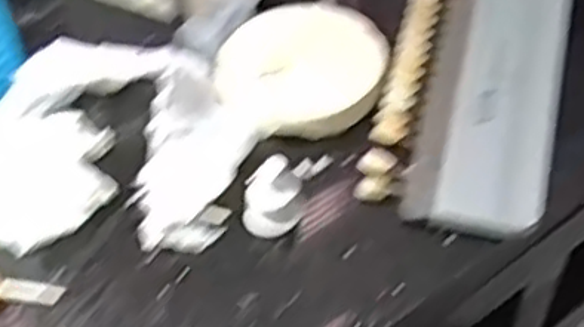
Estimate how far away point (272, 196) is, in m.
0.309
